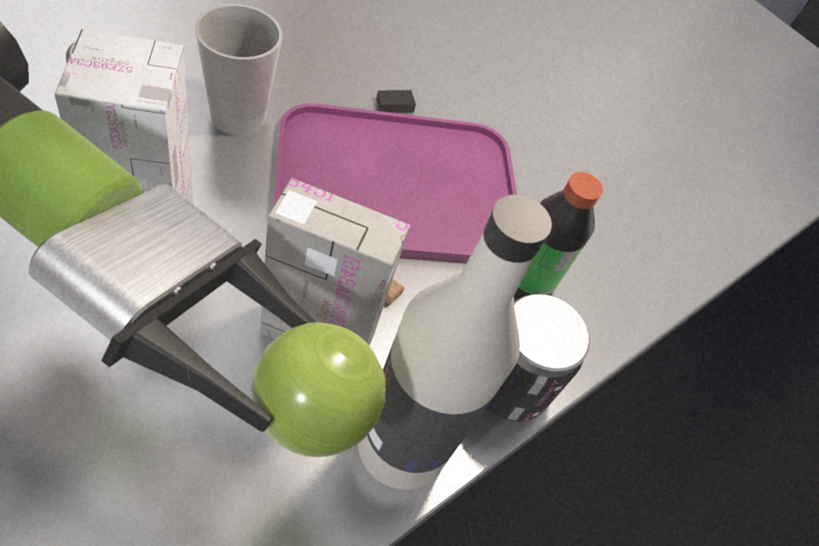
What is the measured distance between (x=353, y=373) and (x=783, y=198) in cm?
69.8

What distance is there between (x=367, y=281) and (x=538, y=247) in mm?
187

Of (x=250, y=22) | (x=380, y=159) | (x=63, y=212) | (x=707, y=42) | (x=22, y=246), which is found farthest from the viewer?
(x=707, y=42)

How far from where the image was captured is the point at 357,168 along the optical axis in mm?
754

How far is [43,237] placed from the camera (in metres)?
0.396

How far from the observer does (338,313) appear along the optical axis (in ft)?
1.841

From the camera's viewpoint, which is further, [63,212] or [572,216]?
[572,216]

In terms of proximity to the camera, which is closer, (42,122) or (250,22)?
(42,122)

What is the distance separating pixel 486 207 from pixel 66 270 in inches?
18.59

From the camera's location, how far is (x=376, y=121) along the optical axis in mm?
799

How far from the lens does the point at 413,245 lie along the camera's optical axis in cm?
71.2

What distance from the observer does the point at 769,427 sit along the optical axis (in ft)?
4.946

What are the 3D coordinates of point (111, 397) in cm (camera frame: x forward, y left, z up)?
(56.9, 23.5, -9.8)

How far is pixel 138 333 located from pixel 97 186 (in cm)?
9.0

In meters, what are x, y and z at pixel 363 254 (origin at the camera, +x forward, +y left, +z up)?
(0.493, 0.031, 0.013)

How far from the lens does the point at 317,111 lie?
2.579 ft

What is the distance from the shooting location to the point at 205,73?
2.275 feet
